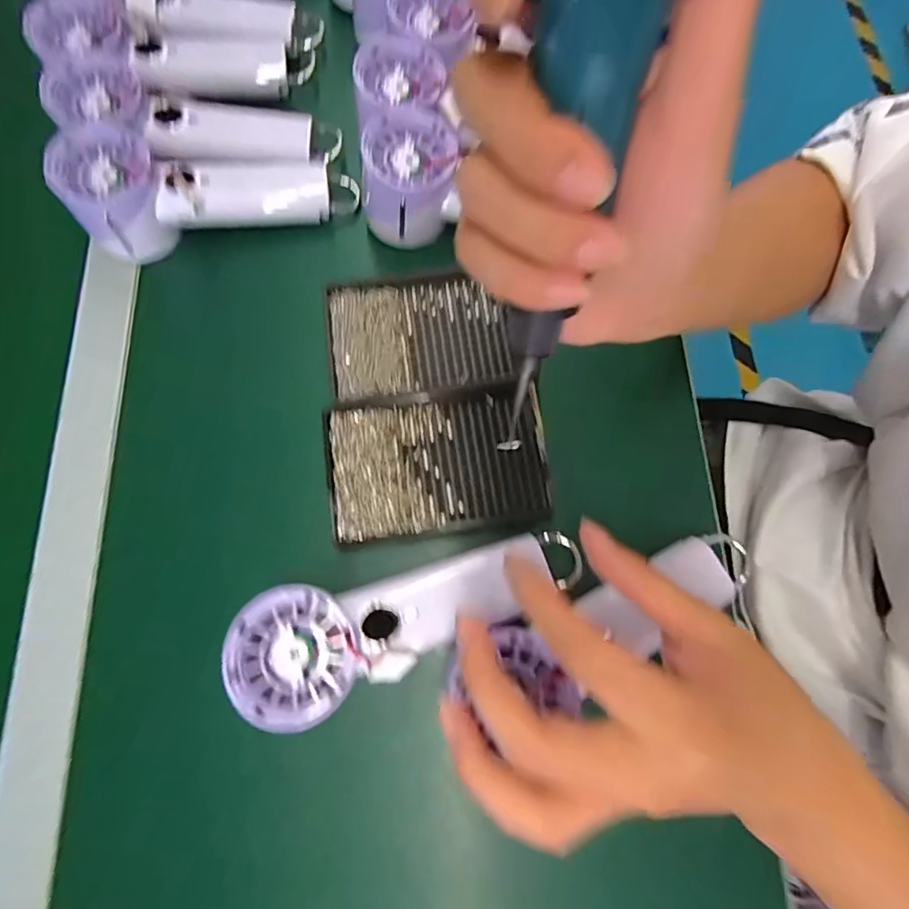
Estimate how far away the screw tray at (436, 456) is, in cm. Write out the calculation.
Opposite edges: (326, 477), (545, 453)
Actual size ~ 14.1 cm
Apparent size = sqrt((545 - 326)**2 + (477 - 453)**2) = 220 px
Focal length ~ 500 px
Depth = focal length * actual size / apparent size = 500 * 14.1 / 220 = 32.0 cm
